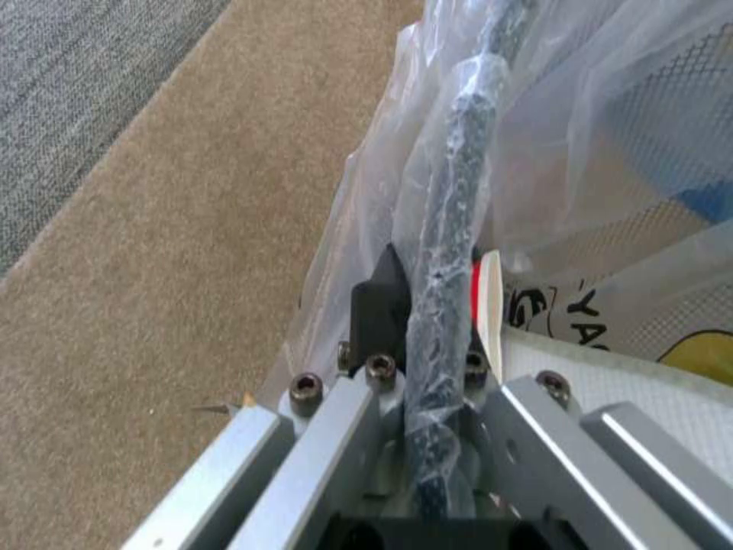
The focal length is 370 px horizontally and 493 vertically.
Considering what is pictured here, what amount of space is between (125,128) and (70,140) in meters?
0.058

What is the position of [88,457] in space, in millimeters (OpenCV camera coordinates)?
(-234, 114, 309)

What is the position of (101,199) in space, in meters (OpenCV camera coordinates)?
(-0.272, -0.060, 0.379)

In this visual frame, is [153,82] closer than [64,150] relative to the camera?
No

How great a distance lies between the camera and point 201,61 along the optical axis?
0.461 m

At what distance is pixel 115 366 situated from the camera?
334mm

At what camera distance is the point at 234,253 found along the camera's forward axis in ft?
1.280

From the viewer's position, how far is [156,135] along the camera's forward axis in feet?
1.361

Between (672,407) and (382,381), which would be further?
(672,407)

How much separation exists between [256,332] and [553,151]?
0.286 metres

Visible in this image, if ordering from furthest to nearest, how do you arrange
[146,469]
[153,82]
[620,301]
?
[153,82], [146,469], [620,301]

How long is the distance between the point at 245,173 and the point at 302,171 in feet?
0.212

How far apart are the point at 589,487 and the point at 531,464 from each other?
0.052 feet

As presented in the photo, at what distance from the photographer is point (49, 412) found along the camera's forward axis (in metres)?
0.313

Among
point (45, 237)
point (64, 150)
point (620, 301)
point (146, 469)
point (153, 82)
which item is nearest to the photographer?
point (620, 301)

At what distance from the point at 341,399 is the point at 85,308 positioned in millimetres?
361

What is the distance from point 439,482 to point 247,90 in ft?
1.484

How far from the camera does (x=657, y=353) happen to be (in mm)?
206

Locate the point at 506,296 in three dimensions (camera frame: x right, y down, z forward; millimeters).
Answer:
(103, 11, 272)

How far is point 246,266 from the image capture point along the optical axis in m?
0.388

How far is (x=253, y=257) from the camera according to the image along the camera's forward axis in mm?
394

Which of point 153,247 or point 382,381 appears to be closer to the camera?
point 382,381

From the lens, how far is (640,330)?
0.212 m
